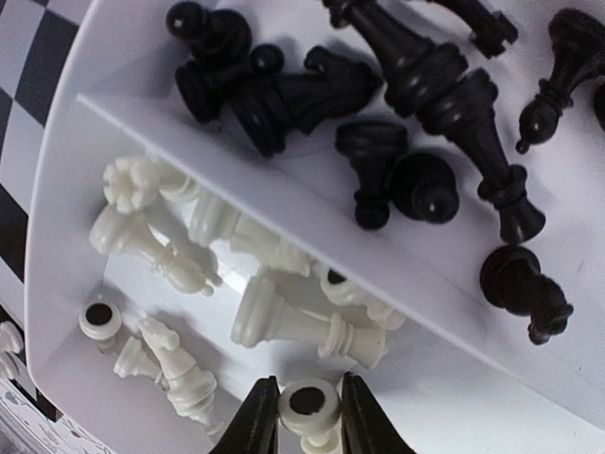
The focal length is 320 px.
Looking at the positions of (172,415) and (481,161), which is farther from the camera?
(172,415)

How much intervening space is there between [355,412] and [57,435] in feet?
0.85

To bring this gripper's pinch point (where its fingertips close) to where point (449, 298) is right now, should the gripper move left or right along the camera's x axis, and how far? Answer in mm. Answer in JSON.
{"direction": "right", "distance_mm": 32}

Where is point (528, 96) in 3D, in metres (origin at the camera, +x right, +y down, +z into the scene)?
(0.054, -0.031, 0.060)

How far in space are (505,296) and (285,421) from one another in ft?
0.20

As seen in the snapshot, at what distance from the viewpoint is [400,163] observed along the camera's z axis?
0.07 m

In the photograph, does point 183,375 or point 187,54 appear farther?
point 183,375

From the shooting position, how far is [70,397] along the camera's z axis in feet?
0.28

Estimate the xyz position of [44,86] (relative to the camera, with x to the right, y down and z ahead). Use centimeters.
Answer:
(-7.5, -4.0, 6.6)

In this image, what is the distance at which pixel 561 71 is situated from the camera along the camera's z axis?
52 mm

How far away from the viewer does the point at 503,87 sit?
61 millimetres

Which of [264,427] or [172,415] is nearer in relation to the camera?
[264,427]

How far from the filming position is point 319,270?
7.9cm

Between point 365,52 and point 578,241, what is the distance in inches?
3.02

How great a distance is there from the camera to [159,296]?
9.3 cm

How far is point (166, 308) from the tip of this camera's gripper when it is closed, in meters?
0.05

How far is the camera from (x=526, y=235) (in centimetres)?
6.4

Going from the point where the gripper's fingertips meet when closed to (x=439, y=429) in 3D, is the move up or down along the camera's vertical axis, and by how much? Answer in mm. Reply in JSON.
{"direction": "down", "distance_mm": 22}

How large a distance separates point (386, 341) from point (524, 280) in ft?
0.13

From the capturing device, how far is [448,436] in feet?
0.31

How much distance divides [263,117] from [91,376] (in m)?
0.11

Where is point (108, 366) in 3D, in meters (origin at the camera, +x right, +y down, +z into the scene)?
(-0.075, 0.054, 0.099)

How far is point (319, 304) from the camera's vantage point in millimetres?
81

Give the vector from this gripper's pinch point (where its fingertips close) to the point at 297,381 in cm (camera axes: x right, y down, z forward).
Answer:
(-0.3, -0.7, -0.8)

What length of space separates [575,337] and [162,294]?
135mm
